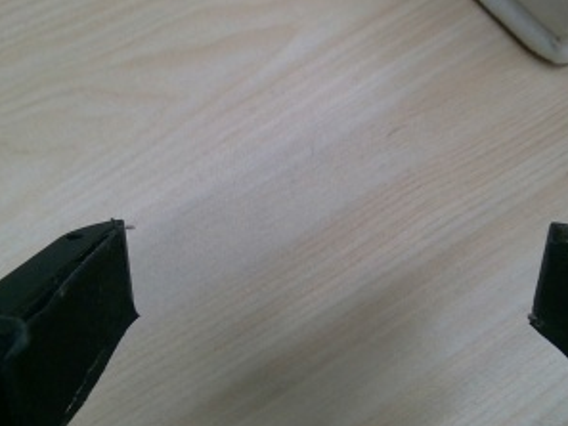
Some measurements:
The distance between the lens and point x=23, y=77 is 16.2 cm.
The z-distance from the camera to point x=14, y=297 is 6.3 cm.
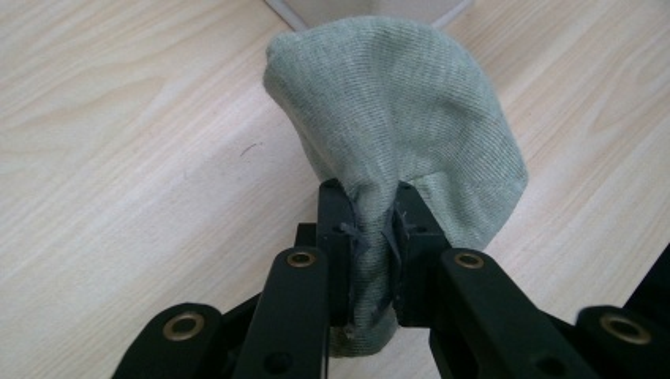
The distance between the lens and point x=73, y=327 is 14.3 cm.
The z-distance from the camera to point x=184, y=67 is 18.0 cm.
